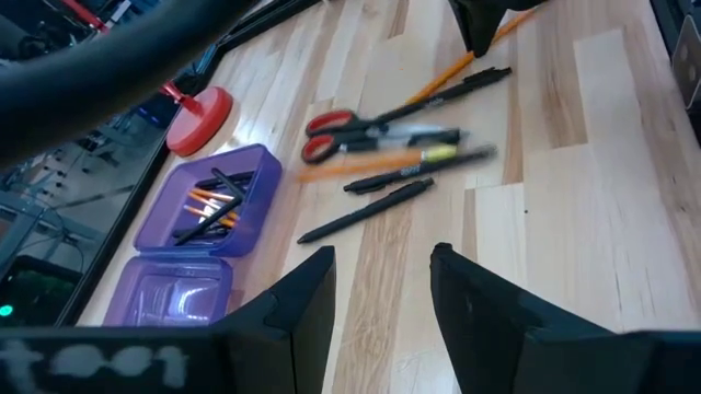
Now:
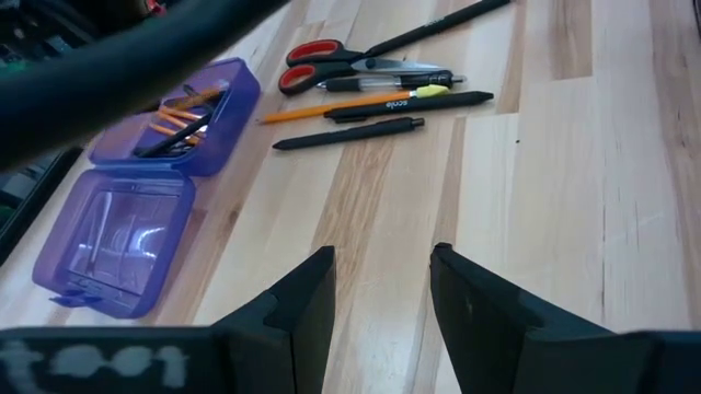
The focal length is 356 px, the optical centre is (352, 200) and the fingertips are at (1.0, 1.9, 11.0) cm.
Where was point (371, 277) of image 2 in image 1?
[405, 354]
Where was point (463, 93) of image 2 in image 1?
[470, 155]
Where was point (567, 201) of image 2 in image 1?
[581, 271]
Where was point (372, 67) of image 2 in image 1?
[385, 131]
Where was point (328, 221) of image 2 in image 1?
[358, 299]
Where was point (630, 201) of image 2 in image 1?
[641, 271]
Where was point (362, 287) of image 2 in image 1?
[396, 365]
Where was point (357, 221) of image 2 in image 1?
[385, 297]
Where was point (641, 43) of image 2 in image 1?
[629, 108]
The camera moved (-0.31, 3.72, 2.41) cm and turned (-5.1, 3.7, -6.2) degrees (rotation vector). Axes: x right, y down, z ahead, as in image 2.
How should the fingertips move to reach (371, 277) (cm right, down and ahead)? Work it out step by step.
Same point in image 1: (405, 354)
Lens distortion: small
Without the rotation = (405, 354) rotated by (5.1, -3.7, 6.2) degrees = (366, 320)
Parallax in y = 320 − 277 = 43 px
Pixels from centre = 320 − 200 = 120 px
Depth = (focal length × move down − pixels from centre × move ahead) / parallax = (356 × 3.72 − 120 × 2.41) / 43 = (1324.32 − 289.2) / 43 = 1035.12 / 43 = 24.1 cm
Right of the camera = (x − centre x) × depth / focal length = (371 − 352) × 24.1 / 356 = 1.3 cm
Down from the camera = (y − centre y) × depth / focal length = (277 − 200) × 24.1 / 356 = 5.2 cm
From the fingertips = (right, down, depth) − fingertips = (1.3, 5.2, 24.1) − (1.0, 1.9, 11.0) = (0.3, 3.3, 13.1) cm
Is that point where the fingertips would close? no
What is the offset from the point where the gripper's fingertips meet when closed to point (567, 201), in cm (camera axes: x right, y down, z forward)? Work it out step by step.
Same point in image 1: (581, 271)
Lens distortion: small
Without the rotation = (581, 271) rotated by (5.1, -3.7, 6.2) degrees = (540, 258)
Parallax in y = 258 − 201 = 57 px
Pixels from centre = 258 − 200 = 58 px
Depth = (focal length × move down − pixels from centre × move ahead) / parallax = (356 × 3.72 − 58 × 2.41) / 57 = (1324.32 − 139.78) / 57 = 1184.54 / 57 = 20.8 cm
Right of the camera ≈ 12.8 cm
Down from the camera ≈ 0.1 cm
From the fingertips = (right, down, depth) − fingertips = (12.8, 0.1, 20.8) − (1.0, 1.9, 11.0) = (11.8, -1.8, 9.8) cm
Is that point where the fingertips would close? no
